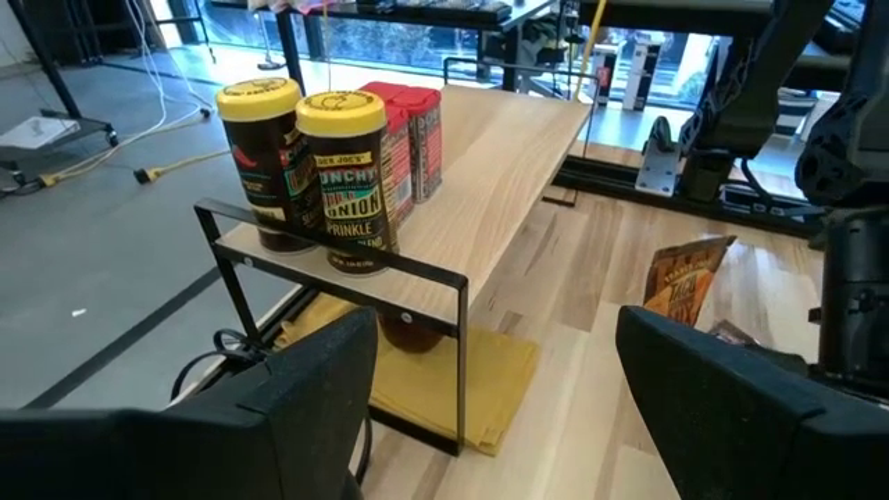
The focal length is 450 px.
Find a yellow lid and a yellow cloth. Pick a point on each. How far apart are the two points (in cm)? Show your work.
Yellow lid: at (343, 113), depth ~ 23.7 cm
Yellow cloth: at (414, 377), depth ~ 40.4 cm
Gap across the image ~ 18.6 cm
Depth gap = 40.4 - 23.7 = 16.7 cm
Straight-line distance = sqrt(gap across the image**2 + depth gap**2) = sqrt(18.6**2 + 16.7**2) = 25.0 cm
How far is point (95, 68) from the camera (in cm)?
366.8
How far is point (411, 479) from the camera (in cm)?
33.8
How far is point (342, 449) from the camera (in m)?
0.09
